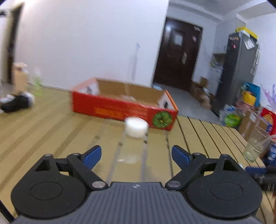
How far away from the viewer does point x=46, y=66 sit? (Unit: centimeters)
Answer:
166.2
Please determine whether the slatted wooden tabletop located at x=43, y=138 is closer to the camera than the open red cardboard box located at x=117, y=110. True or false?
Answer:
true
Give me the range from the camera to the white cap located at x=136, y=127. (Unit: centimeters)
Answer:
33.5
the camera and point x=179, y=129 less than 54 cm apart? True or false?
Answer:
true
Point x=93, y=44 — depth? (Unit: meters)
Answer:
1.466
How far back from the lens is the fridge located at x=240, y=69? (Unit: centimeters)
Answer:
167.9
